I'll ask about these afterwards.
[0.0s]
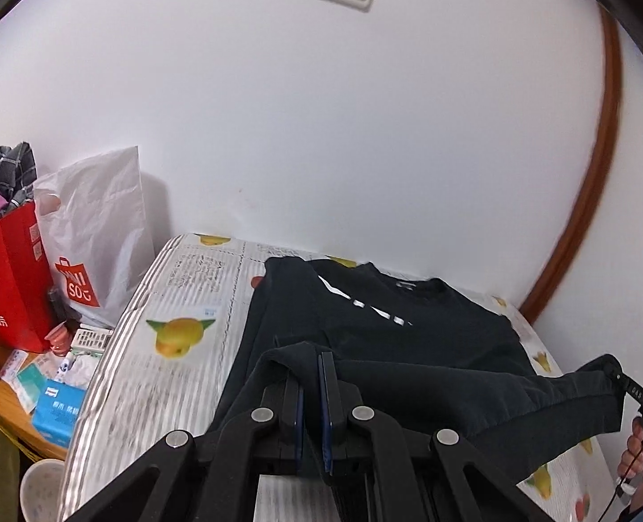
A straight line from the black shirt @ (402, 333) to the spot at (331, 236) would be 23 centimeters long.
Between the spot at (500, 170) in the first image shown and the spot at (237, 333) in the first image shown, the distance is 60 centimeters.
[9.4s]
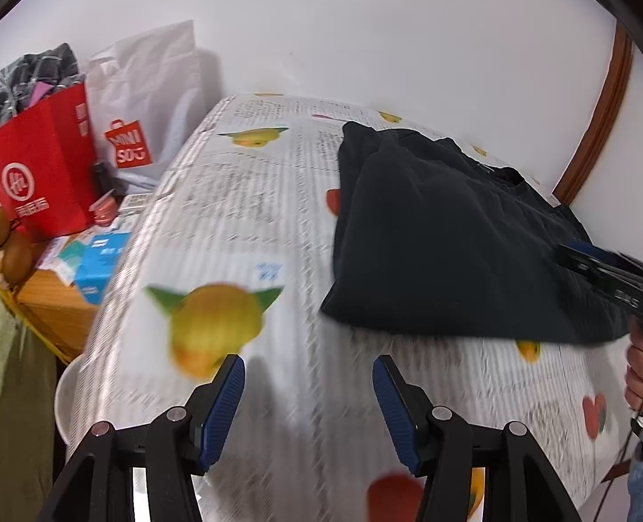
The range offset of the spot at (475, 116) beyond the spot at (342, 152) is 20 centimeters.
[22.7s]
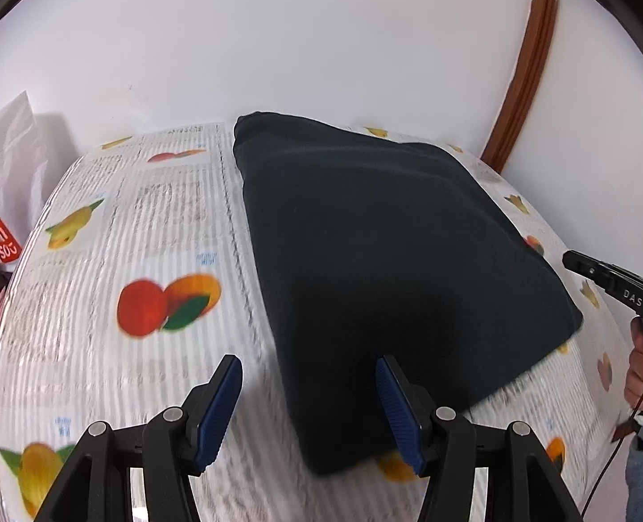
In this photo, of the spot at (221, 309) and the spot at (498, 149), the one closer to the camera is the spot at (221, 309).
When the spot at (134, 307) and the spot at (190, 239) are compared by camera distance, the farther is the spot at (190, 239).
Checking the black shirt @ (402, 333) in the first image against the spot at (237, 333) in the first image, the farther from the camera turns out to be the black shirt @ (402, 333) in the first image.
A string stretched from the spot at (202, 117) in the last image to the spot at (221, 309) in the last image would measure 38 centimeters.
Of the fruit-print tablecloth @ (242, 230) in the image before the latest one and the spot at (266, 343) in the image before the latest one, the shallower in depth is the spot at (266, 343) in the image before the latest one.
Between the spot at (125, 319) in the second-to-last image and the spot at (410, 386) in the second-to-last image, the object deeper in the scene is the spot at (125, 319) in the second-to-last image.
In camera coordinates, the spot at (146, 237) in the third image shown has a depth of 20 centimeters.
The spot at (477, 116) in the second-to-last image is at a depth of 48 centimeters.
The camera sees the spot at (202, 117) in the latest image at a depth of 39 centimeters.
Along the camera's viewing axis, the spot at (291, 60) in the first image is 36 centimeters out.
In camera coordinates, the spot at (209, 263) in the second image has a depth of 16 centimeters.
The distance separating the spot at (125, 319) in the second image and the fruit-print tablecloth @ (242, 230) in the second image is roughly 10 centimeters.
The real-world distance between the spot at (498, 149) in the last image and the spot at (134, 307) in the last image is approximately 83 centimeters.
